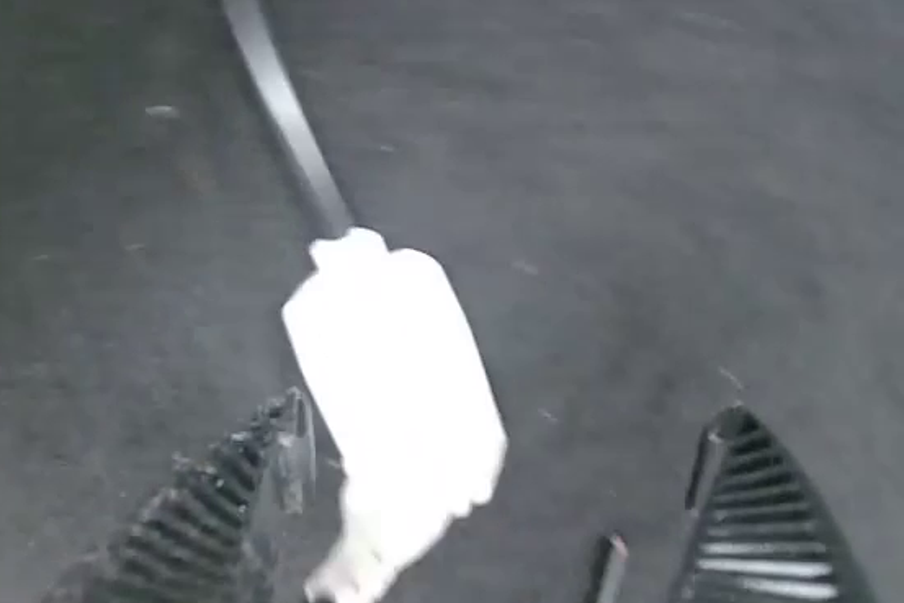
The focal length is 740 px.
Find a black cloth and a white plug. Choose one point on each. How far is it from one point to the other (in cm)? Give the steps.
Black cloth: at (643, 131), depth ~ 14.3 cm
White plug: at (389, 401), depth ~ 16.9 cm
Offset in the image plane ~ 7.3 cm
Depth offset = 16.9 - 14.3 = 2.6 cm
Straight-line distance = sqrt(offset in the image plane**2 + depth offset**2) = sqrt(7.3**2 + 2.6**2) = 7.7 cm
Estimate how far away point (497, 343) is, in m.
0.165
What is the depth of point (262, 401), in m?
0.172
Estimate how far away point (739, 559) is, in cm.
8.8
